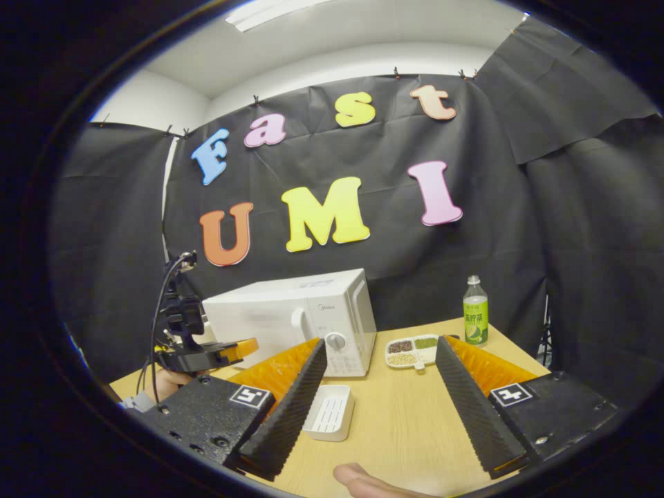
Input: What distance is the white tray near [330, 411] from the camera at?
Output: 0.317 m
Input: camera to the spot at [207, 234] distance pls
Output: 0.961 m
Input: How far is the spot at [487, 164] from where the picture was taken?
Output: 0.689 m
Input: What's the camera depth reading for the spot at [457, 274]?
Output: 0.738 m
Input: From where the camera sits, does the spot at [263, 339] lie nearer than the spot at [454, 229]? Write 1 for yes and 0 for no.
Output: 1
Input: What's the depth to the spot at [501, 248]?
Output: 0.670 m
